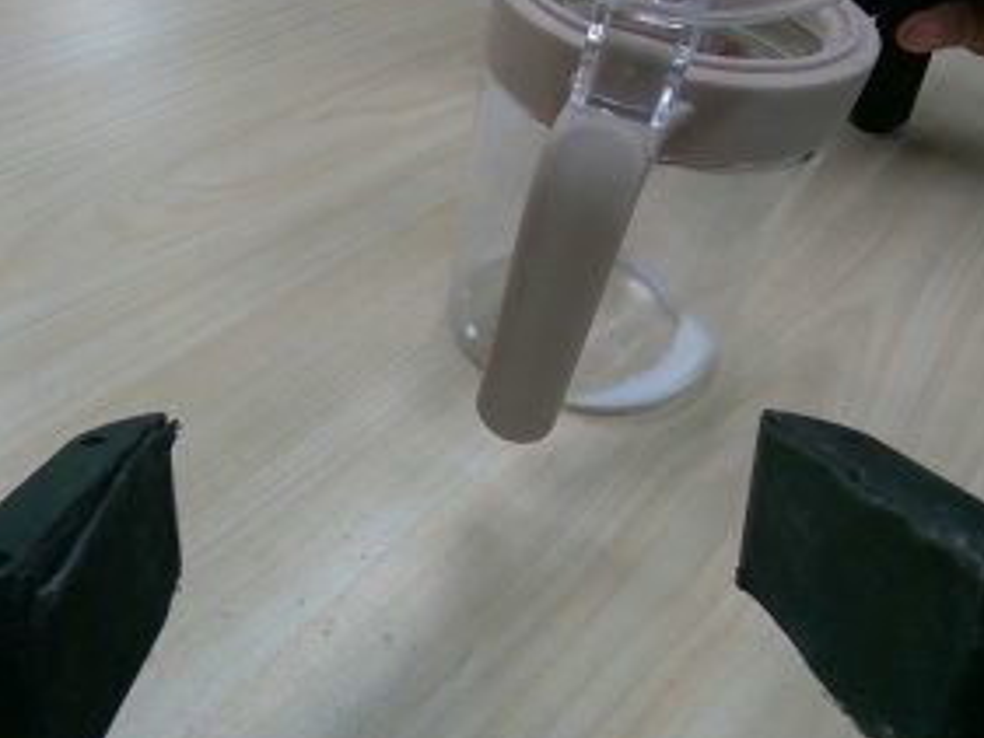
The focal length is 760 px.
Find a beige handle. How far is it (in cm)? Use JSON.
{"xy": [600, 148], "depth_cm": 12.5}
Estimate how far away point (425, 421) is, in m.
0.198
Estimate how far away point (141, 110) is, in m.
0.291
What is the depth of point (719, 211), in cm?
16.1
